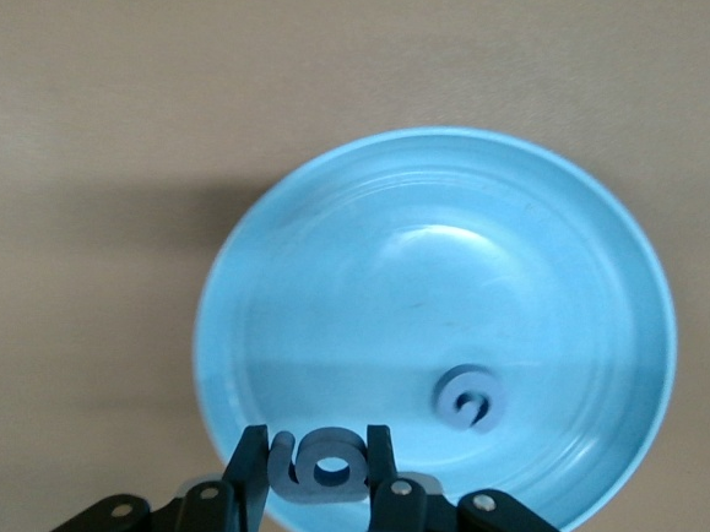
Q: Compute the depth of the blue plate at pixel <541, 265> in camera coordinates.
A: approx. 206mm
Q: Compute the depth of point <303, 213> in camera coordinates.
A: approx. 198mm
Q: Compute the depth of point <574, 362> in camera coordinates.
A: approx. 212mm
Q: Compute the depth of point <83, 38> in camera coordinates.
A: approx. 198mm
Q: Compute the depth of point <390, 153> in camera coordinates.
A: approx. 188mm
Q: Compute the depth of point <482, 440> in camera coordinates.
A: approx. 223mm
